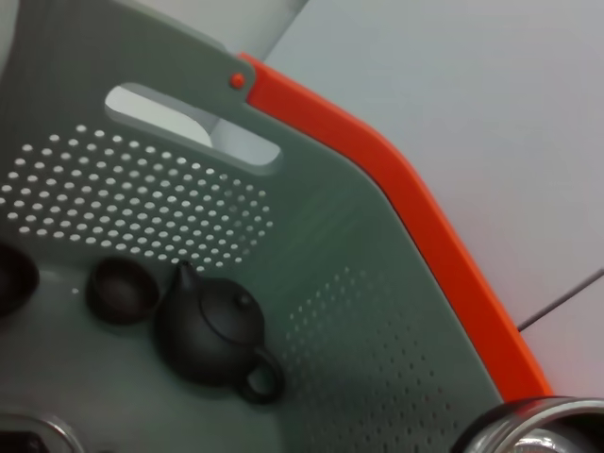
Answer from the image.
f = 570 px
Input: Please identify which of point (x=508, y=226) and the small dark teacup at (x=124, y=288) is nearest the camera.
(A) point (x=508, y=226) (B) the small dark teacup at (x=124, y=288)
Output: A
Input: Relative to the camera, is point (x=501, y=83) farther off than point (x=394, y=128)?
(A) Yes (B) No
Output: B
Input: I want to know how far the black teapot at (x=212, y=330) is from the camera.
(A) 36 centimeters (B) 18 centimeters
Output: A
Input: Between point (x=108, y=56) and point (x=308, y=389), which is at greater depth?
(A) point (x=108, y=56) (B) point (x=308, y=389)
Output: B
